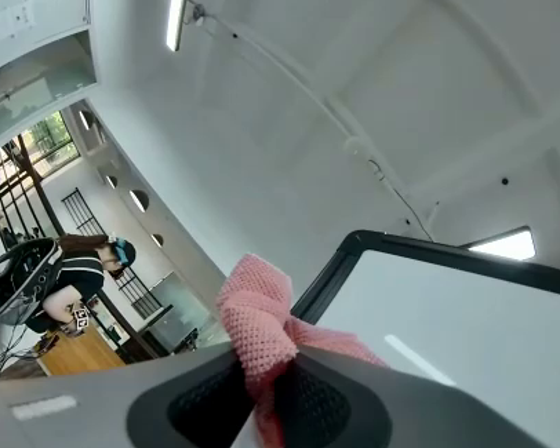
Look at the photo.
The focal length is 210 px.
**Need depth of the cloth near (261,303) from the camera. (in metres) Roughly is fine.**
~0.11 m

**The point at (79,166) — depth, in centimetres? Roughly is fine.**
~578 cm

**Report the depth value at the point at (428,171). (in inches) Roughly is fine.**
~67 in

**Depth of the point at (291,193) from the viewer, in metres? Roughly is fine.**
~2.94 m

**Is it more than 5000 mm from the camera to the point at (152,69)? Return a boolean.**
false

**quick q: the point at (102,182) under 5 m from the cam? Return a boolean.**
false

